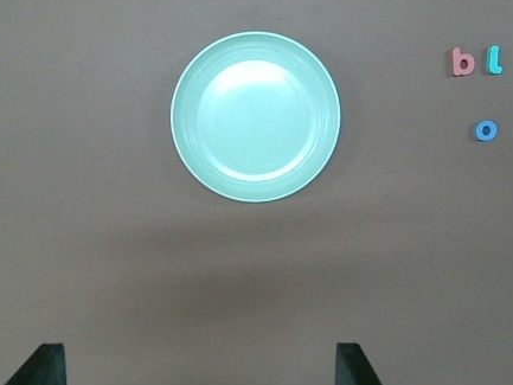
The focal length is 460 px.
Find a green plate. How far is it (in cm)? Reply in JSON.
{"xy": [255, 119], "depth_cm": 55.5}
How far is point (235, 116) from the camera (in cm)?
55.5
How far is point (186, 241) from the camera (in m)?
0.58
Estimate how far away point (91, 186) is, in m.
0.57
